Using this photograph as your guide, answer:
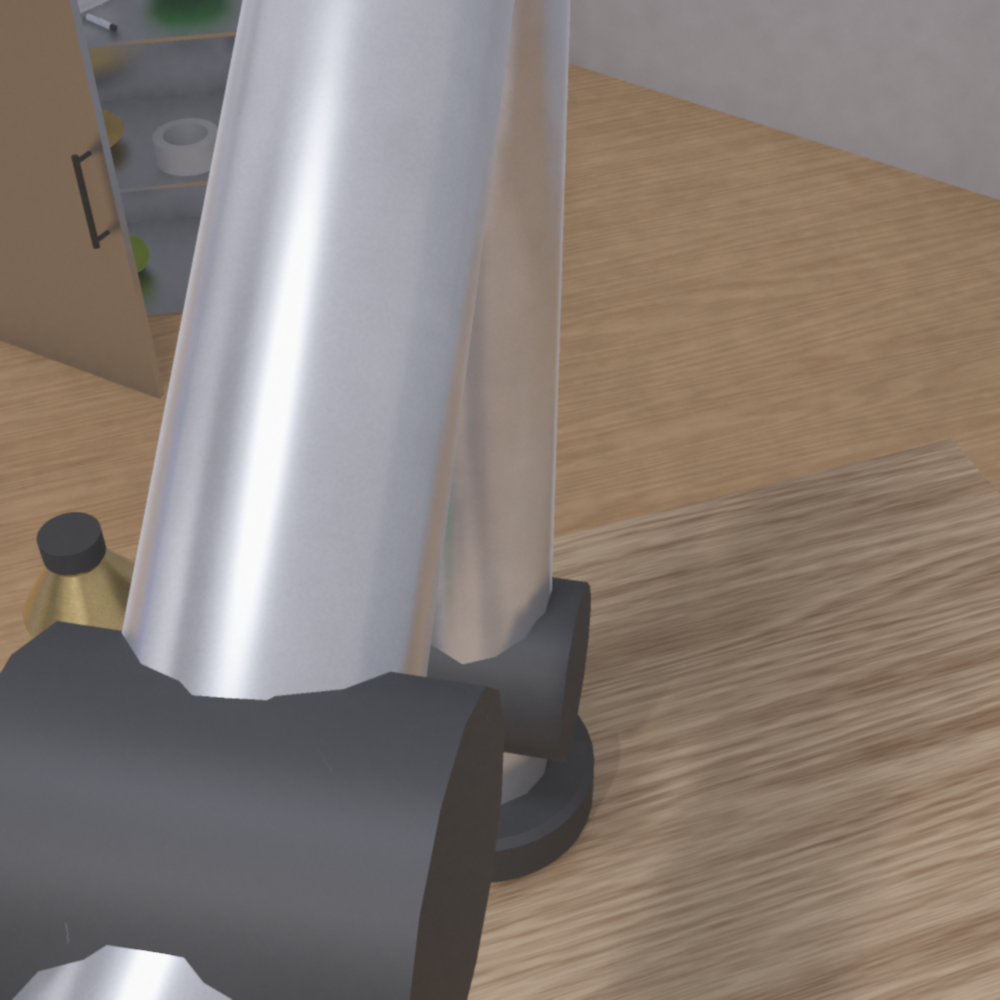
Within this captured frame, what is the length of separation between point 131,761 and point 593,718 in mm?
553

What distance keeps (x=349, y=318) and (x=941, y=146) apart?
2.829m

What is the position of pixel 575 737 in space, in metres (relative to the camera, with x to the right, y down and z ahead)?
(0.038, 0.121, 0.755)

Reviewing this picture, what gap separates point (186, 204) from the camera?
9.439 feet

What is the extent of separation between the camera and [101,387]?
2518 mm

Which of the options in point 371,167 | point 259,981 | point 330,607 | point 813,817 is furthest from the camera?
point 813,817

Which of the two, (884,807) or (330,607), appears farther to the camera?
(884,807)

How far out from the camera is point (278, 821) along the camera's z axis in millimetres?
266

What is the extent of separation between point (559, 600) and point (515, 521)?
0.068 meters

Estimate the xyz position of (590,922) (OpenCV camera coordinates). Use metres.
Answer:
(0.044, 0.204, 0.717)

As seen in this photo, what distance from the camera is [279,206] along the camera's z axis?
314 mm

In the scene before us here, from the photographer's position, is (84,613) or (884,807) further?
(884,807)

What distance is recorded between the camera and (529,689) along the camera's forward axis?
25.74 inches

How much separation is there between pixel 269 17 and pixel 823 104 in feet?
9.384

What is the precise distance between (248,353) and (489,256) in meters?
0.244

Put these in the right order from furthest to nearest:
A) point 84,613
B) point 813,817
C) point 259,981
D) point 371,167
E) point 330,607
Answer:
point 813,817, point 84,613, point 371,167, point 330,607, point 259,981

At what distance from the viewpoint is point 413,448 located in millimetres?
311

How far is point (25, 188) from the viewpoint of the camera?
7.595ft

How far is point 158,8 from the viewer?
2397 mm

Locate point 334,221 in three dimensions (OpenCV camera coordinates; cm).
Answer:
(-3.5, -5.9, 31.2)

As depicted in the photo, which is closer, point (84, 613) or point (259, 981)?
point (259, 981)

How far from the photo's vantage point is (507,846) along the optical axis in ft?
2.336

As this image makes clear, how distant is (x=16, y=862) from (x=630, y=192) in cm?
278.0
